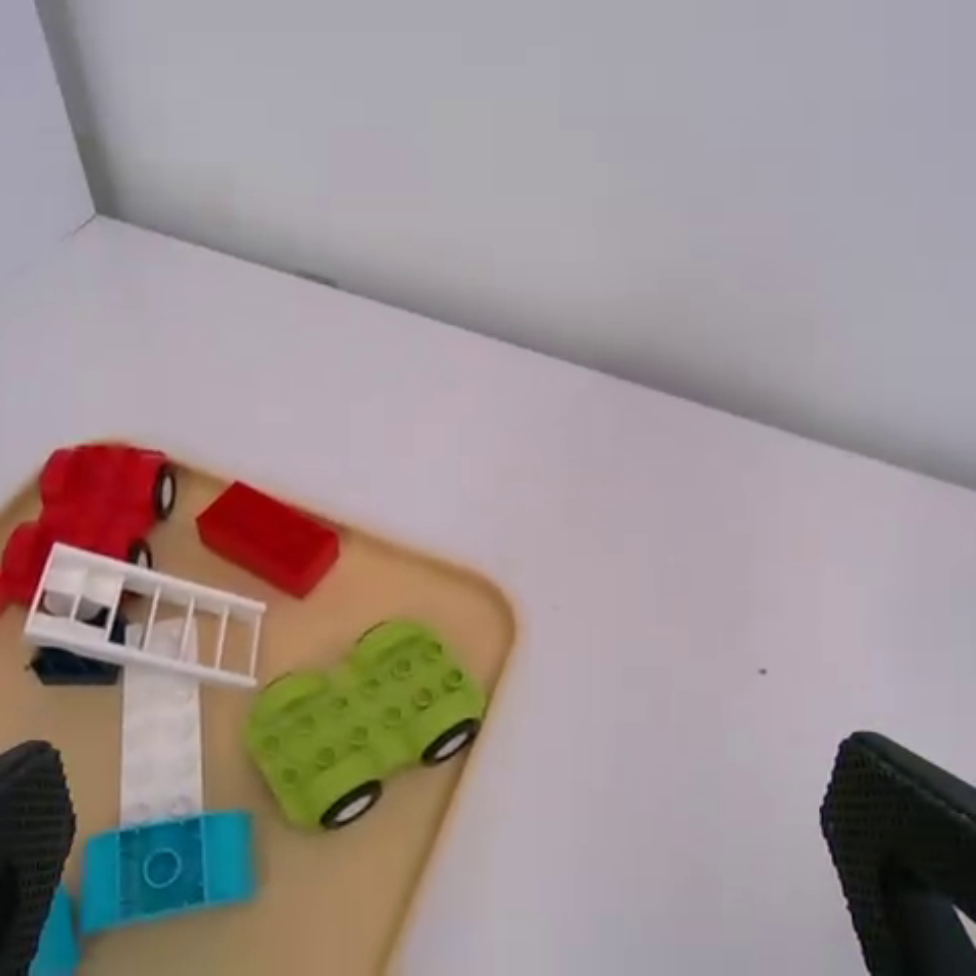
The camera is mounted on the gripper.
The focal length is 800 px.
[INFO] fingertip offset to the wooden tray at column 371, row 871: left 31 mm, down 200 mm and forward 147 mm
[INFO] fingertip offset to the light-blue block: left 88 mm, down 177 mm and forward 132 mm
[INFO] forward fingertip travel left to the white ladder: 230 mm
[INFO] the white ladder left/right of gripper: left
